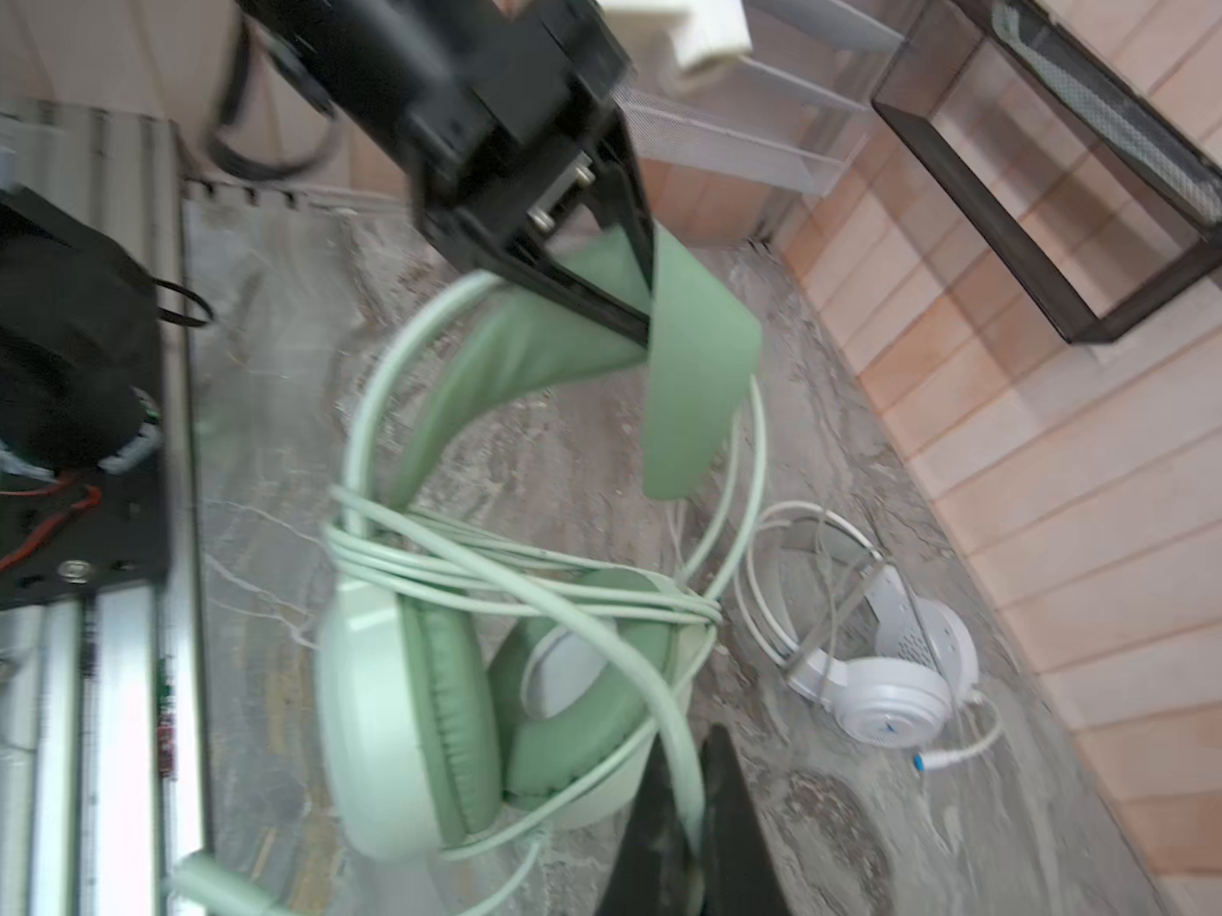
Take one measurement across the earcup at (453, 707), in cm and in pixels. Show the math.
Physical size ~ 6.4 cm
Opposite edges: (435, 605), (476, 832)
Size in pixels = sqrt((476 - 435)**2 + (832 - 605)**2) = 231 px
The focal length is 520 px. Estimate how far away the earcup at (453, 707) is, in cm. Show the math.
Depth = focal length * physical size / size in pixels = 520 * 6.4 / 231 = 14.4 cm
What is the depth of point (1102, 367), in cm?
55.3
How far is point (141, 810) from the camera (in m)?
0.27
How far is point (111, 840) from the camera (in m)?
0.26
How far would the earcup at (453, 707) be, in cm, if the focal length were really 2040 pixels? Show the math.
Depth = focal length * physical size / size in pixels = 2040 * 6.4 / 231 = 56.5 cm
